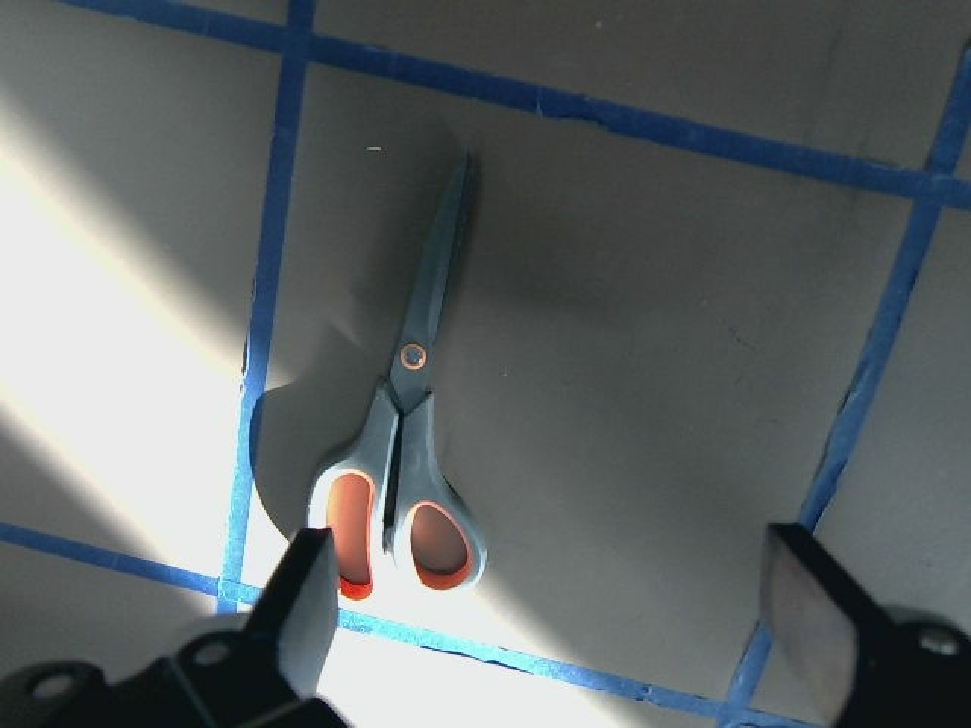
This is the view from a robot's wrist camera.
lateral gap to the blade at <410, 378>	5 cm to the left.
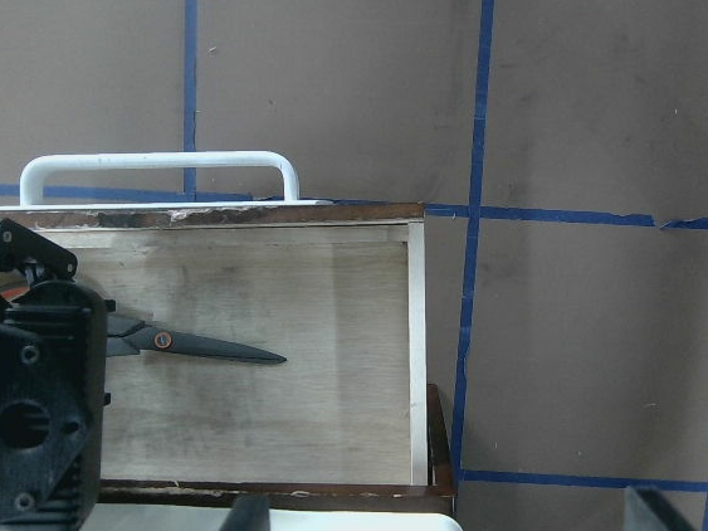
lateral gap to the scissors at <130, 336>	19 cm to the left.
